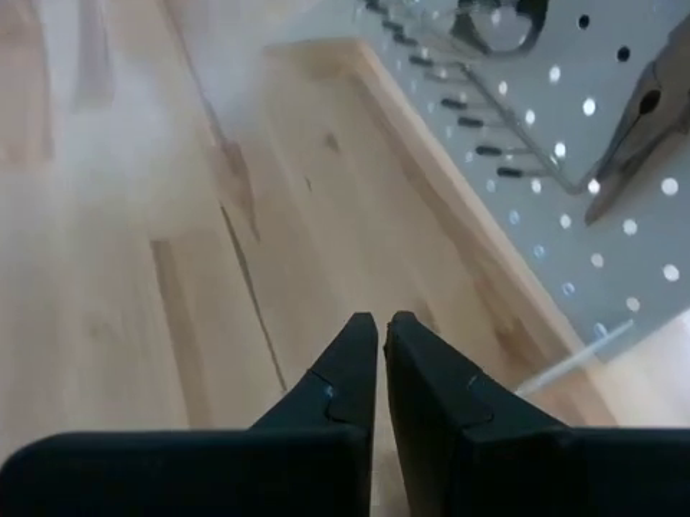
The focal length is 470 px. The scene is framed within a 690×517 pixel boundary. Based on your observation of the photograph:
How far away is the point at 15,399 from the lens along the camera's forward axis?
0.697 ft

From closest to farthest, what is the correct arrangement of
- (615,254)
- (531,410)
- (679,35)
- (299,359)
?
(531,410), (679,35), (615,254), (299,359)

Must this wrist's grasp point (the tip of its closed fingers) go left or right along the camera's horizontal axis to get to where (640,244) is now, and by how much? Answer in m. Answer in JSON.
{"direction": "right", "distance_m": 0.110}

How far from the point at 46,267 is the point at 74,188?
0.057 m

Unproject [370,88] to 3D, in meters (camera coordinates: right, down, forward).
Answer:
(0.020, -0.132, 0.361)

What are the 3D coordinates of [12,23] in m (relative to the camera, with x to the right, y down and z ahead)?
(-0.267, -0.189, 0.377)

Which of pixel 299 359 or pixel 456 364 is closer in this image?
pixel 456 364

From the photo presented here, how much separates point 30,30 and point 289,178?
260mm

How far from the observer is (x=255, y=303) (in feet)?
0.816

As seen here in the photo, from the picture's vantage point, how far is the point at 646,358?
0.245 m

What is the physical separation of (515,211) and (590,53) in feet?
0.304

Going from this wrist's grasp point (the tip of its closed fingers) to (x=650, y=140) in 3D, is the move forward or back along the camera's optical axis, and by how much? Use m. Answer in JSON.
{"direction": "forward", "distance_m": 0.055}

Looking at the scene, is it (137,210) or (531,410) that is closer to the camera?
(531,410)

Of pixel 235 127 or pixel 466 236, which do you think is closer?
pixel 466 236

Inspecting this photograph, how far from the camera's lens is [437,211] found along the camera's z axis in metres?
0.294

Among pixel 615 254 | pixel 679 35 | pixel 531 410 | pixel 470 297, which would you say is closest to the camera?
pixel 531 410

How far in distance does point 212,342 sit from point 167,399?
0.033 m

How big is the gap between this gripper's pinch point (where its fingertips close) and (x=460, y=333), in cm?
14.8

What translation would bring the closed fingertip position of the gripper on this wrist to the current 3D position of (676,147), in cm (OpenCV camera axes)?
(10.6, -5.8, 5.4)

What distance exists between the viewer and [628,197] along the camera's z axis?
7.41 inches

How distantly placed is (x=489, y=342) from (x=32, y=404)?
0.723 feet

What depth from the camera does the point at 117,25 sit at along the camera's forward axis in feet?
1.268

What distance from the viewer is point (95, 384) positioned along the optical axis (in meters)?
0.219

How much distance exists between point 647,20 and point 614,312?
0.122 meters

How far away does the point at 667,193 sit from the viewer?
17.3 centimetres

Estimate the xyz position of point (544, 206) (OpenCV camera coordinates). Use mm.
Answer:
(101, -27, 235)

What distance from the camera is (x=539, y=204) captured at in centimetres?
23.8
